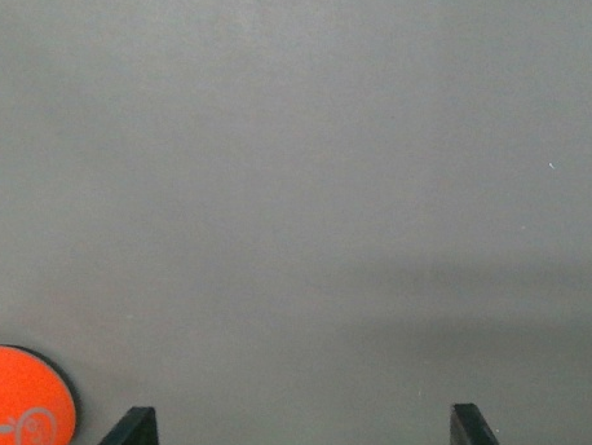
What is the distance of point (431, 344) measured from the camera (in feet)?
2.027

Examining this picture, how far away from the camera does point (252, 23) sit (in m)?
0.569

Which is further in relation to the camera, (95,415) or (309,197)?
(95,415)

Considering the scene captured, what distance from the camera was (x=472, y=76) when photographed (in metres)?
0.550

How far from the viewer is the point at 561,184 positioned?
22.05 inches

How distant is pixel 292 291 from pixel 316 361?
9.9 centimetres

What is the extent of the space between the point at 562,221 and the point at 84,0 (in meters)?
0.602

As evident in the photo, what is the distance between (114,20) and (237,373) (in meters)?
0.448

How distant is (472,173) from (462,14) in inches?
6.83

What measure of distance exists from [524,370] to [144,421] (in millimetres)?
588

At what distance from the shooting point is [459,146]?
22.30 inches

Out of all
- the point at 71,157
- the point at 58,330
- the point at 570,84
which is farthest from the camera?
the point at 58,330

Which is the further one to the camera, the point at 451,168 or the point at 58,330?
the point at 58,330

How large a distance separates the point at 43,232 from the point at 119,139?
158mm

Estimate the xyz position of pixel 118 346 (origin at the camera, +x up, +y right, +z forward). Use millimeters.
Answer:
(-163, -233, 672)

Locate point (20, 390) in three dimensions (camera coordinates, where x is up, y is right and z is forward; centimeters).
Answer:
(-20.3, -33.3, 62.1)

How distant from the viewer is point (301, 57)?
1.868 feet

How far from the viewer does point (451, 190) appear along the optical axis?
1.894 feet

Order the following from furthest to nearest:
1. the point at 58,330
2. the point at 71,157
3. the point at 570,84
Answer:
the point at 58,330, the point at 71,157, the point at 570,84

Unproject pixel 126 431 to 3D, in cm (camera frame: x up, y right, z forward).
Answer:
(-5.7, -4.6, 13.6)

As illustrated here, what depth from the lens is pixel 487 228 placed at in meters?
0.581

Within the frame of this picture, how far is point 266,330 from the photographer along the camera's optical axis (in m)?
0.642
